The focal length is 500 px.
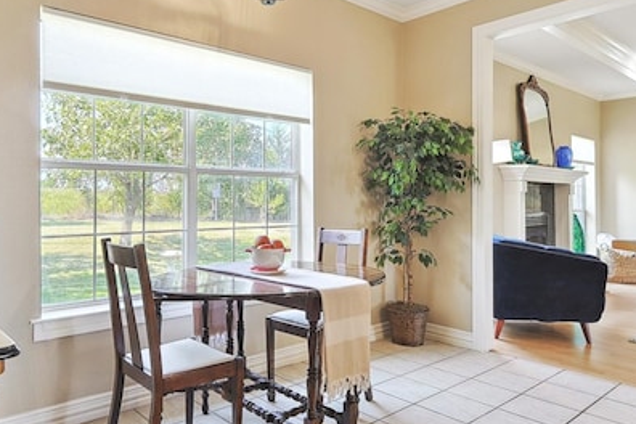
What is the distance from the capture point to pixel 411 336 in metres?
4.17

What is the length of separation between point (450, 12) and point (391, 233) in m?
1.92

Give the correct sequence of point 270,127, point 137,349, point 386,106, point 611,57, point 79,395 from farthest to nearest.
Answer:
point 611,57 > point 386,106 > point 270,127 > point 79,395 > point 137,349

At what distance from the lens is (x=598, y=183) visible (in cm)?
824

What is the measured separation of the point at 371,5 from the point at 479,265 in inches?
91.5

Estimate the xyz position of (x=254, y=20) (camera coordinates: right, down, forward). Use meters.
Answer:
(-0.44, -1.32, 3.35)

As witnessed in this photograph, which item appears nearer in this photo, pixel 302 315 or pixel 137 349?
pixel 137 349

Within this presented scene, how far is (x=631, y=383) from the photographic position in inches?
141

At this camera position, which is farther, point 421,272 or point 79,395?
point 421,272

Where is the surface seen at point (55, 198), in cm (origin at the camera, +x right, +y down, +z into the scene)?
(-142, -7, 254)

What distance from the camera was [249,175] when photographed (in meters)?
3.50

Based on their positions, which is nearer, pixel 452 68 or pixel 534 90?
pixel 452 68

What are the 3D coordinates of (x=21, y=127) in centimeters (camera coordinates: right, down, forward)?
(-147, -42, 229)

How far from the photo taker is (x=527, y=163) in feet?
19.7

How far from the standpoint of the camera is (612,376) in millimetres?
3700

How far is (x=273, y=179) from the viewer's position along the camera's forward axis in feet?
12.1

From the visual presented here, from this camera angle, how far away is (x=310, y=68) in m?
3.76

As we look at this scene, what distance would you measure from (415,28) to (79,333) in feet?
12.1

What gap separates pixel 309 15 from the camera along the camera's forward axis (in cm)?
375

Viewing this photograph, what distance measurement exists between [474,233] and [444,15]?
1853 millimetres

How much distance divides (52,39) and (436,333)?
11.9 feet

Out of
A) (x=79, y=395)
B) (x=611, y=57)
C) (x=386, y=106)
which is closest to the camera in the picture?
(x=79, y=395)

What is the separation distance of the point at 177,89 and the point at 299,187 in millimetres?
1284
